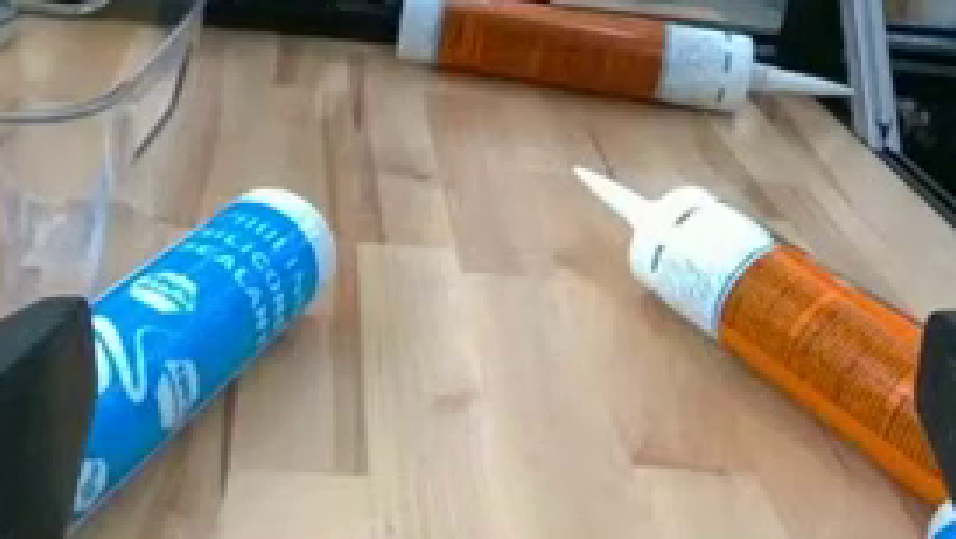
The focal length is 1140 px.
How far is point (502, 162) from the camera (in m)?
0.586
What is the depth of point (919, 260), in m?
0.540
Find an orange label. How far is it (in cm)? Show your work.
Pixel: (824, 341)
Opposite edges: (820, 416), (899, 314)
Span in the image = sqrt((899 - 820)^2 + (416 - 314)^2) = 129 px
True span ≈ 4.5 cm
Distance from the camera = focal length * true span / span in the image = 1140 * 4.5 / 129 = 39.8 cm
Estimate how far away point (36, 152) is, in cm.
43.3
